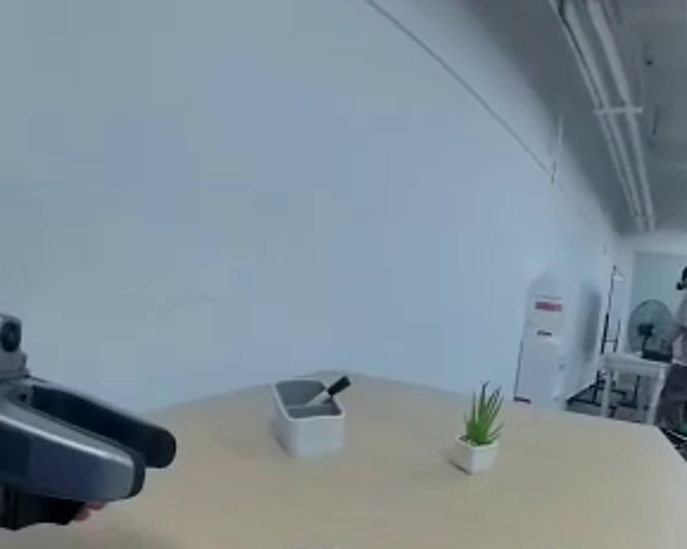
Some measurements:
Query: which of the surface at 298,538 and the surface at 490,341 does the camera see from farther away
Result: the surface at 490,341
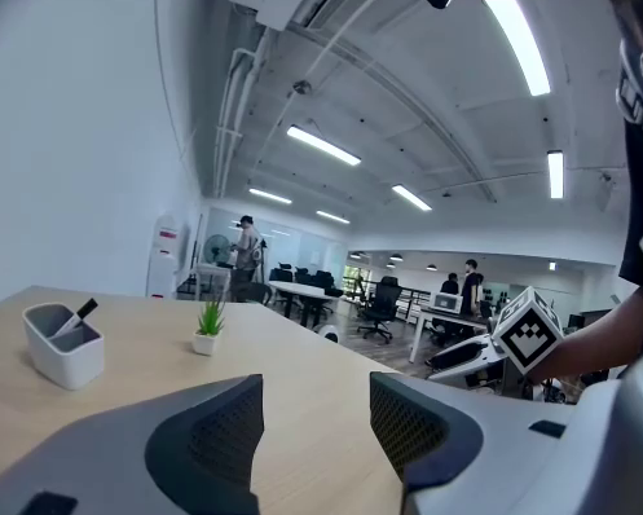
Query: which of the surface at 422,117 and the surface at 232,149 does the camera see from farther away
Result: the surface at 232,149
